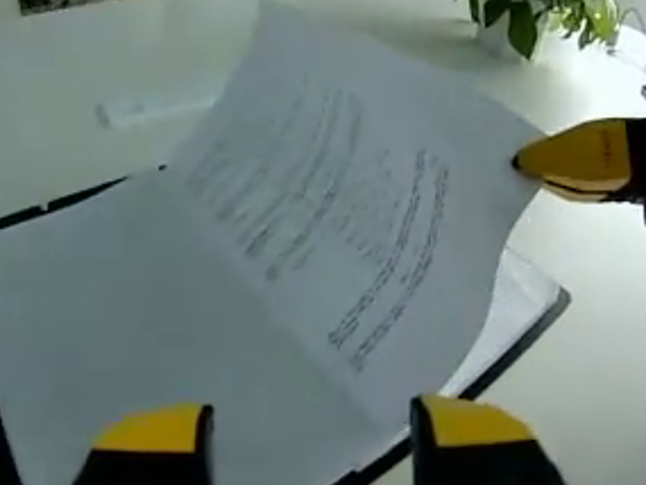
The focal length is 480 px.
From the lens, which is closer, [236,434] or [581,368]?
[236,434]

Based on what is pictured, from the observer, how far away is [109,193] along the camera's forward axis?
37.5 cm

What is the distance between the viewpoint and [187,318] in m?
0.29

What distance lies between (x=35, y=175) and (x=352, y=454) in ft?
1.21

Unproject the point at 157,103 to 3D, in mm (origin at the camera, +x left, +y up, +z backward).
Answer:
(195, 161, -519)

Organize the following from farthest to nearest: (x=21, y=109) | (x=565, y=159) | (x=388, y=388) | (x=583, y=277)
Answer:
(x=21, y=109), (x=583, y=277), (x=388, y=388), (x=565, y=159)

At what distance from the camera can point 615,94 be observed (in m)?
0.75

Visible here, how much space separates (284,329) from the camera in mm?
293

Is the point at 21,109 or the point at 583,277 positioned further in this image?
the point at 21,109

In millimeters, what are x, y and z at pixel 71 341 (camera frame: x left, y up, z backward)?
(157, -66, -267)

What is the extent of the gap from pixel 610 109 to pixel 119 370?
80.0 cm

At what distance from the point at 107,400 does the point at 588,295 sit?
355 mm

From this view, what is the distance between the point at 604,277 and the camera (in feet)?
1.20

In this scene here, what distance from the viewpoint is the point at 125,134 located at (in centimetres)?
46.0

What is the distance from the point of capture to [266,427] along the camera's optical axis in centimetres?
24.4

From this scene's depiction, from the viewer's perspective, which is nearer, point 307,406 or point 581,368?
point 307,406

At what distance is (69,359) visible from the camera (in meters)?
0.26

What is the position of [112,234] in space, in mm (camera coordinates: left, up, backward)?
(161, 3, -340)

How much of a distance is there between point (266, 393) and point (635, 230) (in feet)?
1.32

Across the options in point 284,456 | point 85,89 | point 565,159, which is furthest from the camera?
point 85,89

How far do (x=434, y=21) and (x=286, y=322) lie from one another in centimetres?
88.5

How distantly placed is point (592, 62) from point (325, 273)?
3.126 feet

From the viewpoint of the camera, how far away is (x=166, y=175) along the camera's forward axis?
1.313 feet
